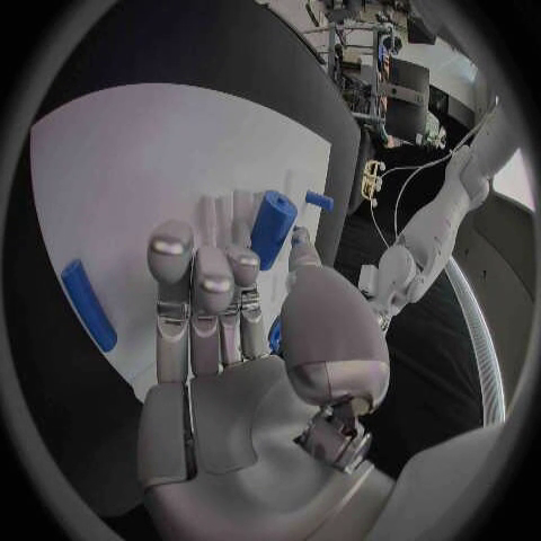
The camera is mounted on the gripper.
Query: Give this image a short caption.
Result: Robot hand above blue pegs on a white table
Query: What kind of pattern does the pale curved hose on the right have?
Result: Ribbed, with fine ridges
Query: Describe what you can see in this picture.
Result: A metallic grey robot hand reaches over a white surface with several blue pieces on it, while a light-coloured robot arm and some equipment with cables are visible off to the right.
Query: What's the depth of the small peg @ <319, 202> in this frame (centimeters)? Answer in JSON.
Result: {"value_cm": 20}
